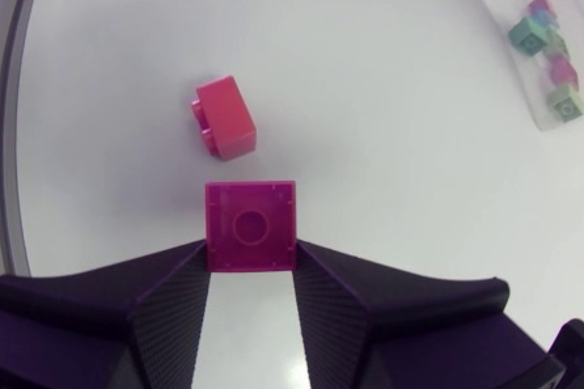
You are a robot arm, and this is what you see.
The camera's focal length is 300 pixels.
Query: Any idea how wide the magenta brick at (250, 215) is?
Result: 3.1cm.
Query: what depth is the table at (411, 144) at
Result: 16.5cm.
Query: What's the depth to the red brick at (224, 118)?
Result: 13.4cm.
